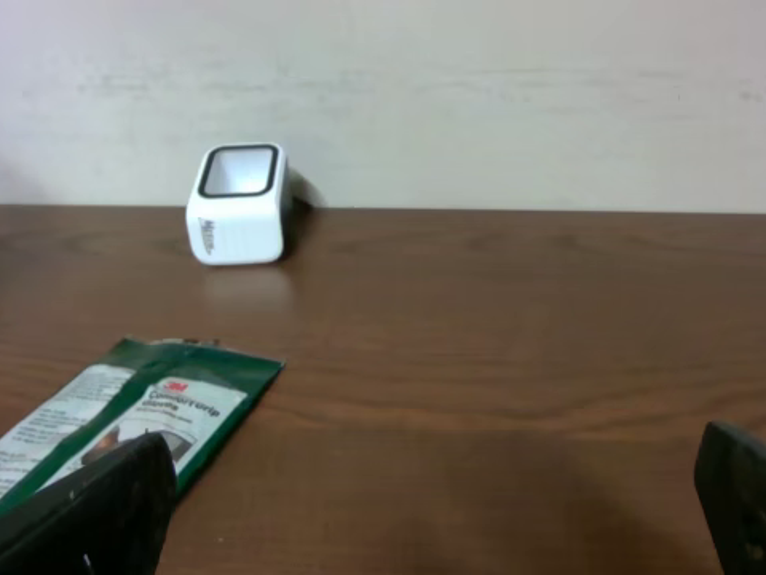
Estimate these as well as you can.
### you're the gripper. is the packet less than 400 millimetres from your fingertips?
Yes.

